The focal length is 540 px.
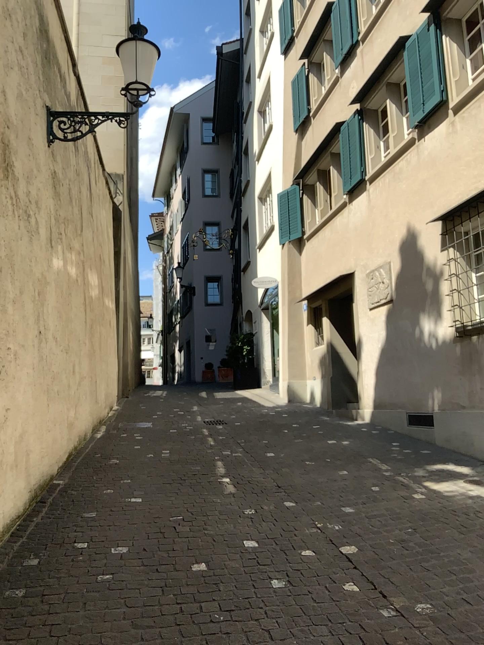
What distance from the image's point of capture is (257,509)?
174 inches

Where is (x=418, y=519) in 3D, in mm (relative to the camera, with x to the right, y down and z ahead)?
(1350, 1527, 4156)

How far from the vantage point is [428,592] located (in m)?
3.05

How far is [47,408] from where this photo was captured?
15.4 feet

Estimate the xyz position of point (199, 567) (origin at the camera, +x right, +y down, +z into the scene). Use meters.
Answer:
(-0.27, 1.52, 3.32)

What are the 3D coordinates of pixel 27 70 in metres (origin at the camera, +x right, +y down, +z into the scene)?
(-1.90, -2.21, 4.77)

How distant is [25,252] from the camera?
439 cm

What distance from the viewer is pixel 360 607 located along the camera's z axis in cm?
289

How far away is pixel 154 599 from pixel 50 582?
65 cm

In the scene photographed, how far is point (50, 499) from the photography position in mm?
4477

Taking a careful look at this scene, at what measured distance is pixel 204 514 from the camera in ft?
14.0

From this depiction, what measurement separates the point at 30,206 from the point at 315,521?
3438 millimetres

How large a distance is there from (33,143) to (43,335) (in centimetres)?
167

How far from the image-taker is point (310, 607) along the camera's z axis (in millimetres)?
2883

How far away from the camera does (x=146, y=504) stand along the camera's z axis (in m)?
4.47
